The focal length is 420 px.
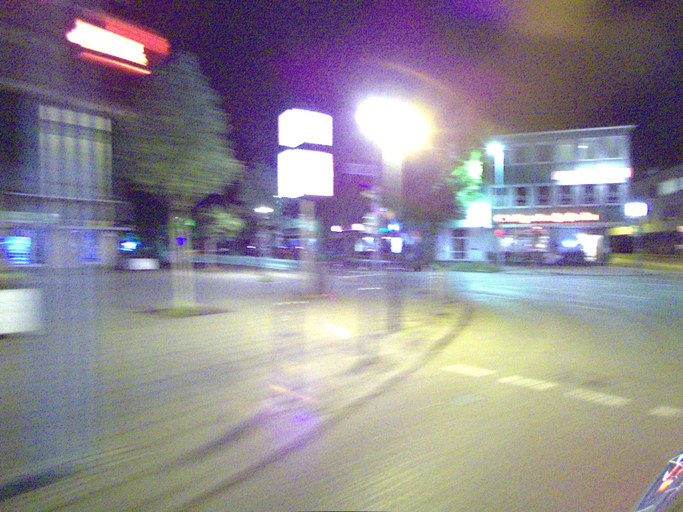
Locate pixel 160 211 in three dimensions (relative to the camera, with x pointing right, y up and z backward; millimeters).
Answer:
(-15190, 3572, -35499)

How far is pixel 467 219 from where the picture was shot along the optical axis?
119 ft

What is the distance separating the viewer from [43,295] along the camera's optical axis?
12.0 metres

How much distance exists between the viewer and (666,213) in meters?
54.7

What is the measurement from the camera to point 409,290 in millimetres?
14230

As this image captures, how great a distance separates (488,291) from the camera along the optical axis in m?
15.1

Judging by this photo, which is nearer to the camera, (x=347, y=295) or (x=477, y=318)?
(x=477, y=318)

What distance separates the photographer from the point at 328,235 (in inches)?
2152

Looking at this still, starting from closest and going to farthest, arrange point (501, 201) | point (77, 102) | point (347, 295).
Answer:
point (77, 102) < point (347, 295) < point (501, 201)

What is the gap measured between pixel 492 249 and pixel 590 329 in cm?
2940

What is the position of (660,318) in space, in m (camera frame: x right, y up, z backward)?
(7.21, -1.35, -9.59)

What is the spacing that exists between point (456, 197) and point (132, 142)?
23742 millimetres

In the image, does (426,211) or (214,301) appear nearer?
(214,301)

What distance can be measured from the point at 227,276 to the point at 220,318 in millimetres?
12551

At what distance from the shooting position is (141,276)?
65.6ft

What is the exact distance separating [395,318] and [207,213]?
59.4ft

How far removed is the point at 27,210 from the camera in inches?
998

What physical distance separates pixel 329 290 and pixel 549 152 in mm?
27560

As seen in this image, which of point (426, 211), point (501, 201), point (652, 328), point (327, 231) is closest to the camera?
point (652, 328)

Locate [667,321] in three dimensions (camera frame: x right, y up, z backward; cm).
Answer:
(709, -136, -919)

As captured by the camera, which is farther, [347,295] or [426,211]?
[426,211]

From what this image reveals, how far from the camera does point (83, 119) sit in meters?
2.74

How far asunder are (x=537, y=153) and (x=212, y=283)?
27.7 metres
